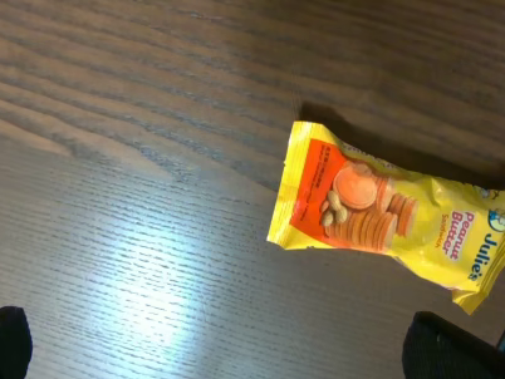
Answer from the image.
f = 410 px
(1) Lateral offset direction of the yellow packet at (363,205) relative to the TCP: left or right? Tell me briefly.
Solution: Right!
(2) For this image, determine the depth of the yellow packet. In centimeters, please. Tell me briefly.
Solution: Maybe 18.9 centimeters.
